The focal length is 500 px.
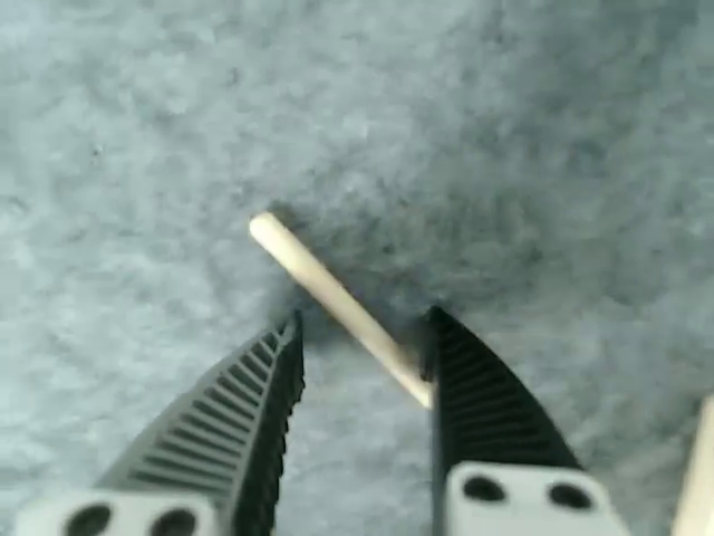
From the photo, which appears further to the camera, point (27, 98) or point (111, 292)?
point (111, 292)

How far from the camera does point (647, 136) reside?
3.55 inches

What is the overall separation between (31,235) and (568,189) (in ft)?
0.353

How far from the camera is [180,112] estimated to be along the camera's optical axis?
9.0cm

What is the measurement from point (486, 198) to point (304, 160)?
36 millimetres

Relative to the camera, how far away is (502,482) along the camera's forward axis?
74 mm

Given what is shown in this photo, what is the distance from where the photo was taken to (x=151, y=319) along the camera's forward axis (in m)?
0.115

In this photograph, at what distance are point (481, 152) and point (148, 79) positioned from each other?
0.197 ft

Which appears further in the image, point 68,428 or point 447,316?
point 68,428

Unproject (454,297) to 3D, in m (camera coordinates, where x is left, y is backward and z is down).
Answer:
(-0.022, -0.110, 0.005)

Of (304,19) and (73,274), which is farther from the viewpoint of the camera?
(73,274)

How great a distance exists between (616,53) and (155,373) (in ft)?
0.385

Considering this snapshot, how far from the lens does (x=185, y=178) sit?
9.6 centimetres

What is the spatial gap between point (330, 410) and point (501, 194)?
0.069 metres

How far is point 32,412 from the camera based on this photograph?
0.132 metres

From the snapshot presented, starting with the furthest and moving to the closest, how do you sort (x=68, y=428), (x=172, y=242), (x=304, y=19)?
(x=68, y=428), (x=172, y=242), (x=304, y=19)

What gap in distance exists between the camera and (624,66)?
0.276ft

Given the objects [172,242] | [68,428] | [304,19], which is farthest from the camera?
[68,428]

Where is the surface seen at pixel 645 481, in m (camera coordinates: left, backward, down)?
(-0.082, -0.141, 0.059)

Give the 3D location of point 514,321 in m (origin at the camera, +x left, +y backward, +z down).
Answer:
(-0.036, -0.113, 0.011)

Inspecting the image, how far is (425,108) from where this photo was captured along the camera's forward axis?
0.088 metres

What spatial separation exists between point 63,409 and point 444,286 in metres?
0.103

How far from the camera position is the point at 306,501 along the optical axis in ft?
0.487
